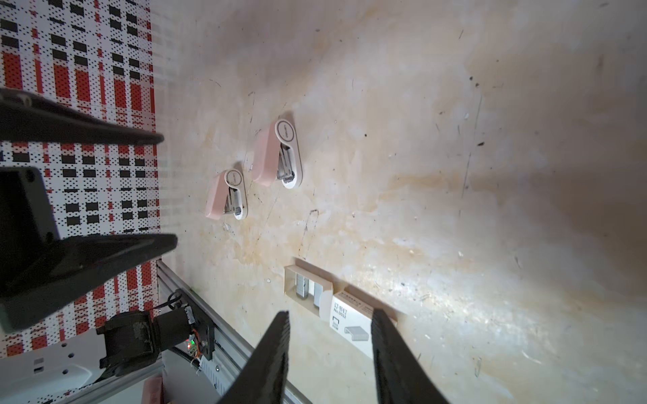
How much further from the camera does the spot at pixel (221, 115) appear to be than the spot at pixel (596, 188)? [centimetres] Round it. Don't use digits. Twenty-five centimetres.
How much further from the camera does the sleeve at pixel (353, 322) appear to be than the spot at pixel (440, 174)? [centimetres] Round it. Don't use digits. Three centimetres.
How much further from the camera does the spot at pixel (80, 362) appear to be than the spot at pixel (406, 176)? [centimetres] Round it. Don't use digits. Fifteen centimetres.
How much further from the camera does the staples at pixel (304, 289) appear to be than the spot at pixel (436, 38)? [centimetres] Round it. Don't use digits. Nine centimetres.
